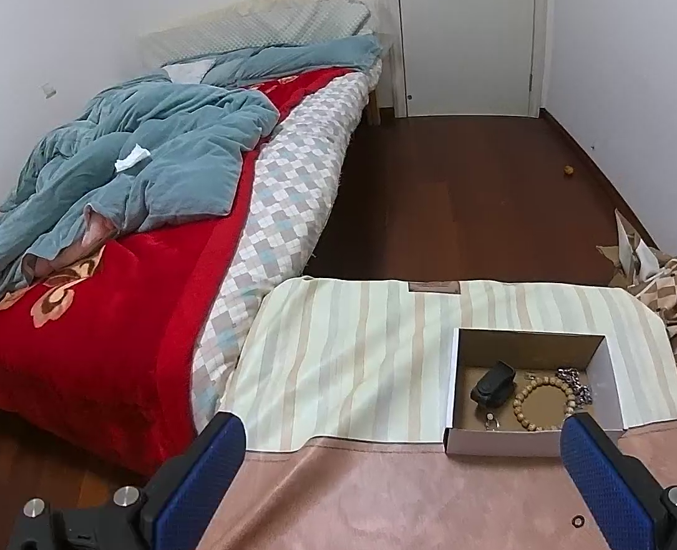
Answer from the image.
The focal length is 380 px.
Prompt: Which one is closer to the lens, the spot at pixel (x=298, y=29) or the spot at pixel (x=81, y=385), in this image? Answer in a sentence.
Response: The nearer one is the spot at pixel (x=81, y=385).

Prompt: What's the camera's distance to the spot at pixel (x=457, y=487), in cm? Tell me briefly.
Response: Estimated at 33.2 cm.

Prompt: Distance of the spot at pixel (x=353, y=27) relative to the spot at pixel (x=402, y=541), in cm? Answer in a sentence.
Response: It comes to 220.9 cm.

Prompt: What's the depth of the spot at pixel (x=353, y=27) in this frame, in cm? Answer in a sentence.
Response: It's roughly 179.6 cm from the lens.

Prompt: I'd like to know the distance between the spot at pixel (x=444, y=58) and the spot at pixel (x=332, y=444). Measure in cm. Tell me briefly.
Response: Best guess: 228.2 cm.

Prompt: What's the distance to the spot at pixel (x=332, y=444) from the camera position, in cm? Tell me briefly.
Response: Looks like 37.7 cm.

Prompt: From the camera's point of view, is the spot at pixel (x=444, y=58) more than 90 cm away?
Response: Yes.

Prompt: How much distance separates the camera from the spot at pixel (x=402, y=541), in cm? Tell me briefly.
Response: About 30.2 cm from the camera.

